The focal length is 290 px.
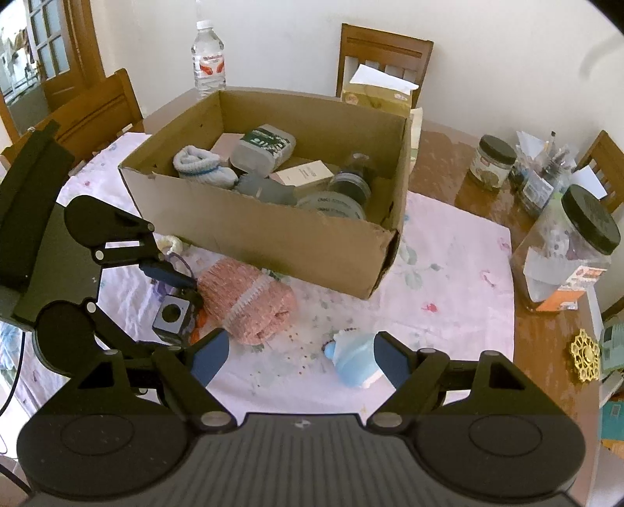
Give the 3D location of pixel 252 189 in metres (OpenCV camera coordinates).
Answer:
(-0.050, -0.079, 0.284)

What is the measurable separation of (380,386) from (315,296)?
0.11 m

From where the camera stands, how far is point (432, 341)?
0.26 meters

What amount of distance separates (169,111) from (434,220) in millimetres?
630

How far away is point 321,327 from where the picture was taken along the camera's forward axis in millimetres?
272

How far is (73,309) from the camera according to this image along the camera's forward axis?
5.39 inches

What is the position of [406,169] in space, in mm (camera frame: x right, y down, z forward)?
(98, -92, 250)

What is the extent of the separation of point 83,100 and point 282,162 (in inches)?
21.77

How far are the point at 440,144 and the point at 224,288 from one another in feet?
1.64

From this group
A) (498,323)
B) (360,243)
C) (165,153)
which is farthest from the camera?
(165,153)

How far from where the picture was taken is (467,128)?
3.474ft

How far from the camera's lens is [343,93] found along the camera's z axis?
46.3 centimetres

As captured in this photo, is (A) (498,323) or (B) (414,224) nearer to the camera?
(A) (498,323)

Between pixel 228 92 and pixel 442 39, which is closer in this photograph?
pixel 228 92

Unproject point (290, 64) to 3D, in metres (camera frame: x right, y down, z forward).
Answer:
(-0.056, -0.964, 1.133)

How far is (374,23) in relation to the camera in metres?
0.86

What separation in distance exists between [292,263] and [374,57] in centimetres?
114.1

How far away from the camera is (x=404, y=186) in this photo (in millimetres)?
235

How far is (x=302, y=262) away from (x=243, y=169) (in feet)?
0.59

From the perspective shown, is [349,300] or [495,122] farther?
[495,122]

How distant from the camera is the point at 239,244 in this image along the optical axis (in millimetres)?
287

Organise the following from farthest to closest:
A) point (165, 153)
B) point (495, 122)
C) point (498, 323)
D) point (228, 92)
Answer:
point (495, 122) → point (228, 92) → point (165, 153) → point (498, 323)

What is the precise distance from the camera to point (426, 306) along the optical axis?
0.29m
